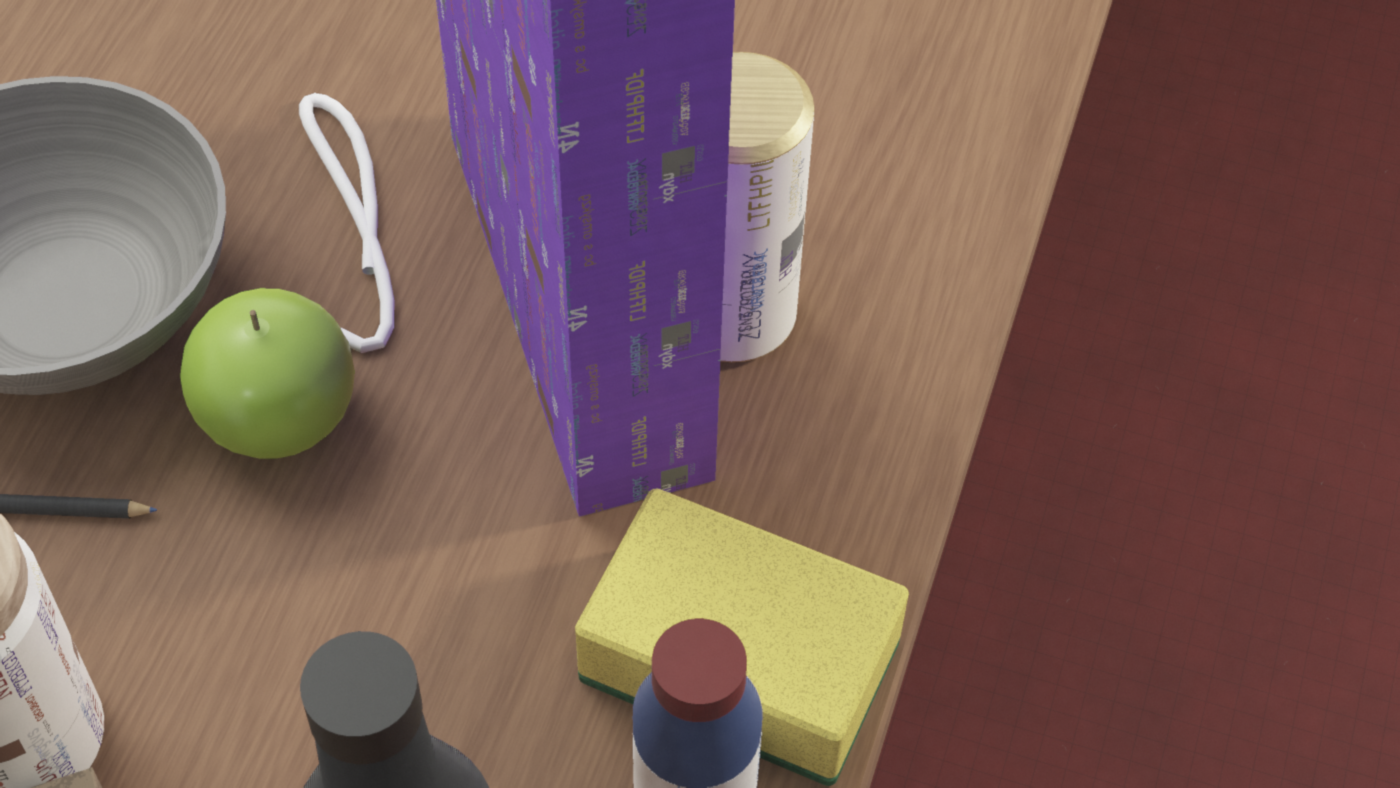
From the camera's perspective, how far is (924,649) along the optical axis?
1628 mm

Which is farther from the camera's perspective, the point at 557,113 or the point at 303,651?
the point at 303,651

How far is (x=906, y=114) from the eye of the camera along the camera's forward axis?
3.272 feet

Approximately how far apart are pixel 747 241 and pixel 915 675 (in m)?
0.82

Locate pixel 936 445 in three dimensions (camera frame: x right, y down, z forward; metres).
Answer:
(0.094, 0.020, 0.902)

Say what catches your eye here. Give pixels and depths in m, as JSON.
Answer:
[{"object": "sponge", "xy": [777, 609], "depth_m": 0.814}]

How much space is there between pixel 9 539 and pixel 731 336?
300 mm

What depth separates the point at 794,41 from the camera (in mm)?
1020

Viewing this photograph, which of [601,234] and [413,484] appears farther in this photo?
[413,484]

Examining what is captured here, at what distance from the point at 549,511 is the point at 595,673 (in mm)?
80

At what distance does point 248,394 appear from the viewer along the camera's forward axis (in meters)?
0.85

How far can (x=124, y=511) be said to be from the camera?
87.2 cm

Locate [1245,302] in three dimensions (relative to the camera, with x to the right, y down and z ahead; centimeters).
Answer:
(43.2, -7.3, 180.3)

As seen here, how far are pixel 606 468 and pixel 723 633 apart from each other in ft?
0.51

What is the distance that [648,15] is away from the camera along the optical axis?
2.166 feet

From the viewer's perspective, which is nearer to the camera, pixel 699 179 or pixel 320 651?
pixel 320 651

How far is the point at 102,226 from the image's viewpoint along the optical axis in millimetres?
949

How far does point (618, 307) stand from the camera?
77.5 cm
